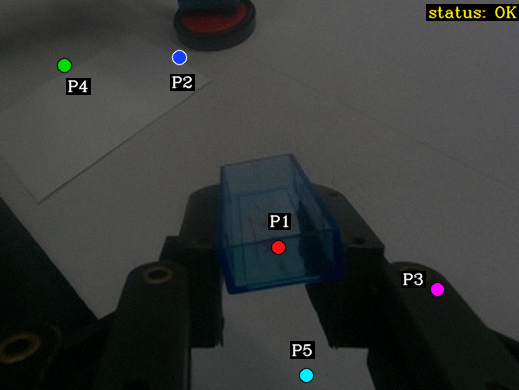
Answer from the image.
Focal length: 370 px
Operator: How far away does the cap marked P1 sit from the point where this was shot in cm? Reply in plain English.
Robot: Measured from the camera, the cap marked P1 is 7.5 centimeters away.
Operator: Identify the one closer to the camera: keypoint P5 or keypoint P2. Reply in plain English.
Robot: Looking at keypoint P5 and keypoint P2, the camera sits closer to keypoint P5.
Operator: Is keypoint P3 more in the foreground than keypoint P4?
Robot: yes
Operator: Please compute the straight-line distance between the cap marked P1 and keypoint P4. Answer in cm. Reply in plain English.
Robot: A string stretched from the cap marked P1 to keypoint P4 would measure 30.5 centimeters.
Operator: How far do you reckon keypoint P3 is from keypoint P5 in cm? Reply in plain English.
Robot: The estimated distance from keypoint P5 to keypoint P3 is 11.5 centimeters.
